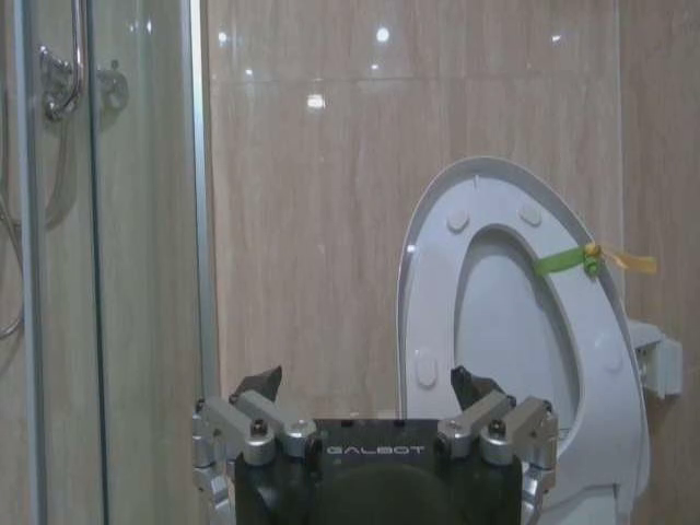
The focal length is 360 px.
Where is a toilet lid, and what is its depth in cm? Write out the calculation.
Location: (475, 306)
Endpoints: (398, 339), (627, 332)
Size in the image = √((627 − 398)² + (339 − 332)²) = 229 px
True size ≈ 36.8 cm
Depth = focal length × true size / size in the image = 360 × 36.8 / 229 = 57.9 cm
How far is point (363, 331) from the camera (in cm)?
91.3
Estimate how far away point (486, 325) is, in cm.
63.0
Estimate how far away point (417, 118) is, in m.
0.927
